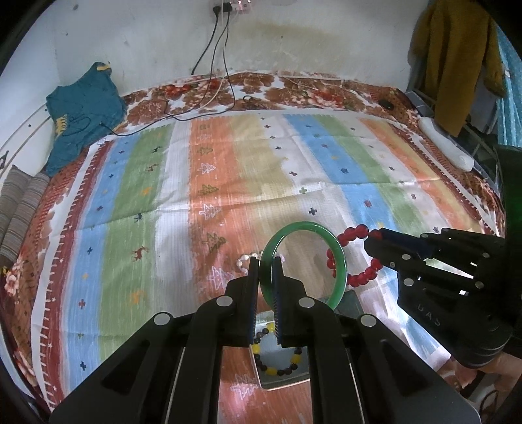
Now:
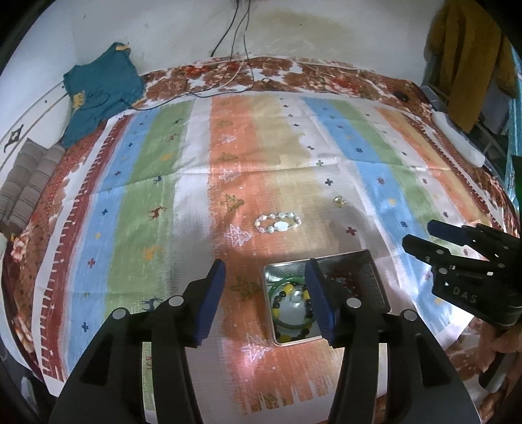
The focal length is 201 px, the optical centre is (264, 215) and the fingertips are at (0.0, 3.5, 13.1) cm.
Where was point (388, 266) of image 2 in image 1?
[376, 297]
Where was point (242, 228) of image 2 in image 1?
[225, 269]
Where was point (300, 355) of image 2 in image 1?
[289, 390]
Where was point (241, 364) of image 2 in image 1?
[232, 402]
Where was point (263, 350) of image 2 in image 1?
[253, 388]
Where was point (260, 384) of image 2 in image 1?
[252, 418]
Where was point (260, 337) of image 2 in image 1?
[248, 376]
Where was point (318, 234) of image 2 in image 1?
[303, 273]
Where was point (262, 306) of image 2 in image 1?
[248, 348]
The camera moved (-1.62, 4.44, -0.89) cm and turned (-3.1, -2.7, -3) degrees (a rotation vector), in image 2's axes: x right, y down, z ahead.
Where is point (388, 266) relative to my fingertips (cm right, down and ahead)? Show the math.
In image 1: (376, 297)
Lens distortion: too large to triangulate
Depth by eye ≈ 27.2 cm
Right of the camera ≈ 20.0 cm
Down from the camera ≈ 8.3 cm
From the fingertips = (right, down, depth) − fingertips = (20.0, 8.3, 27.2) − (0.0, 3.5, 13.1) = (20.0, 4.8, 14.1) cm
Between the fingers? no
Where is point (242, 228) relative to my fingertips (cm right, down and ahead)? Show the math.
In image 1: (225, 269)
Lens distortion: too large to triangulate
Depth by eye ≈ 31.3 cm
Right of the camera = (x − centre x) × depth ÷ focal length = (242 − 264) × 31.3 ÷ 201 = -3.4 cm
Down from the camera = (y − centre y) × depth ÷ focal length = (228 − 215) × 31.3 ÷ 201 = 2.0 cm
From the fingertips = (right, down, depth) − fingertips = (-3.4, 2.0, 31.3) − (0.0, 3.5, 13.1) = (-3.4, -1.5, 18.2) cm
Between the fingers? no
